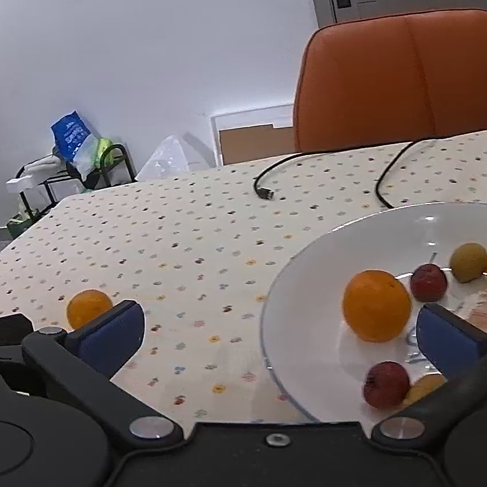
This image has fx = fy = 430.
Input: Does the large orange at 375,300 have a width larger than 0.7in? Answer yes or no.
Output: yes
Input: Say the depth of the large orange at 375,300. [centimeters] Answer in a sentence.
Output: The range from the camera to the large orange at 375,300 is 22.9cm.
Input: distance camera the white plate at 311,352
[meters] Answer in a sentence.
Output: The white plate at 311,352 has a depth from the camera of 0.231m.
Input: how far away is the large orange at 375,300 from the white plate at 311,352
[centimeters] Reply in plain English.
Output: Straight-line distance, the white plate at 311,352 to the large orange at 375,300: 4.6cm.
